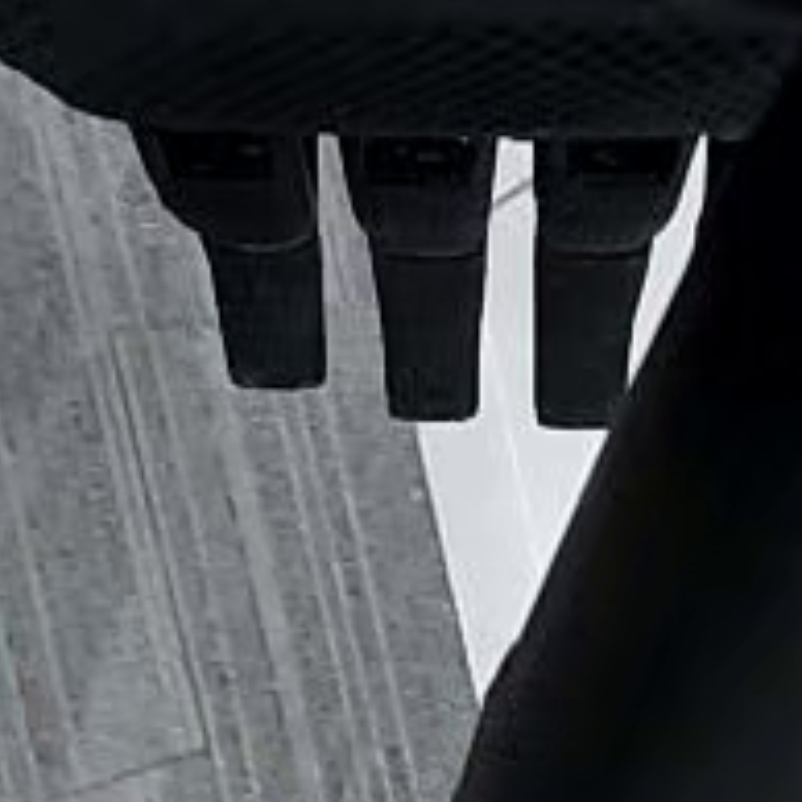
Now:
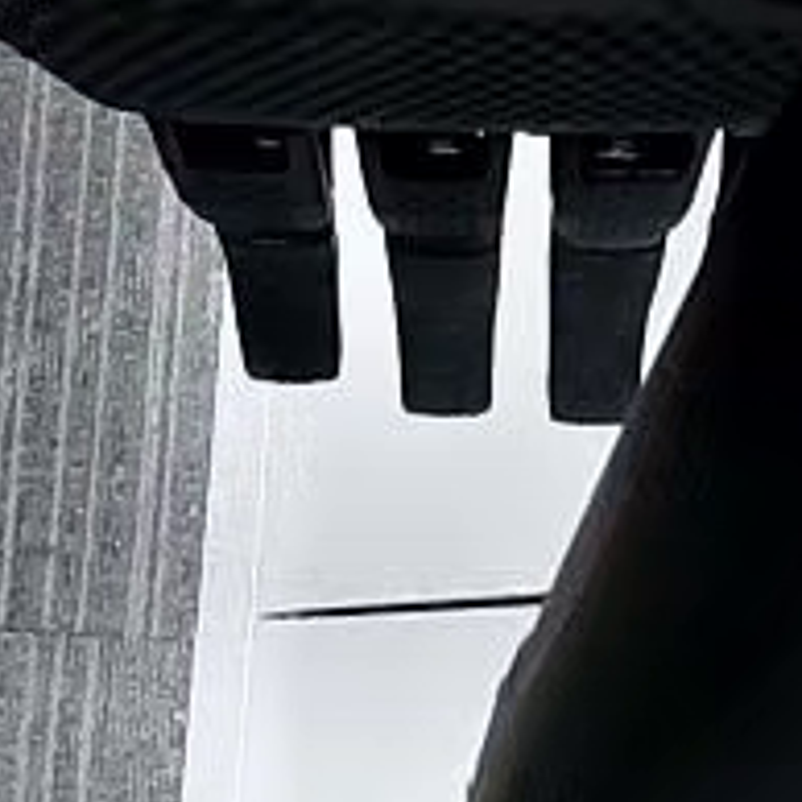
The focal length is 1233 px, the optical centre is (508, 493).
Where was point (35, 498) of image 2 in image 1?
hidden
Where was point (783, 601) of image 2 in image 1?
on the gripper
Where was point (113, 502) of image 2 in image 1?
hidden
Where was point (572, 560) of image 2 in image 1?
on the gripper
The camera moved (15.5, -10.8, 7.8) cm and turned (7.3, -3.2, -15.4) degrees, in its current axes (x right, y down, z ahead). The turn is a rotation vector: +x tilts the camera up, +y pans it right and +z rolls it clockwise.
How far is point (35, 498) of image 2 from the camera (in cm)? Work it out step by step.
In image 1: hidden, so can't triangulate
Depth ≈ 60.5 cm
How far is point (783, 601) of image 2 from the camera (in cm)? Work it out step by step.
In image 1: it moves with the camera, so can't triangulate
Depth ≈ 4.8 cm
